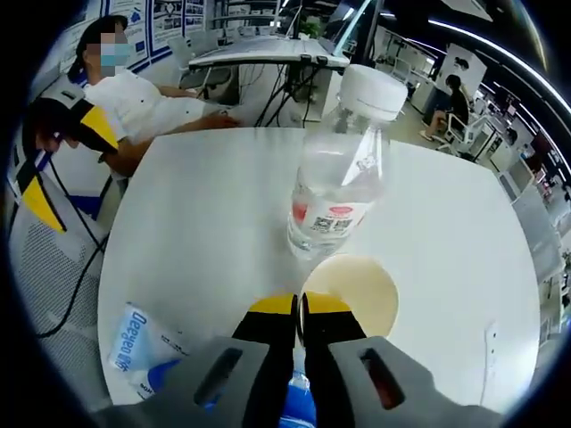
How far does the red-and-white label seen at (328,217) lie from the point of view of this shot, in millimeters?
~114 mm
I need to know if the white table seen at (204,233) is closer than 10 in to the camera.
yes
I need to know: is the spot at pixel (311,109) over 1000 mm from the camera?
yes
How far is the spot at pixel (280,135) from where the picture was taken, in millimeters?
~315 mm
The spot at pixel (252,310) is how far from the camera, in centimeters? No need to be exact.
~8 cm
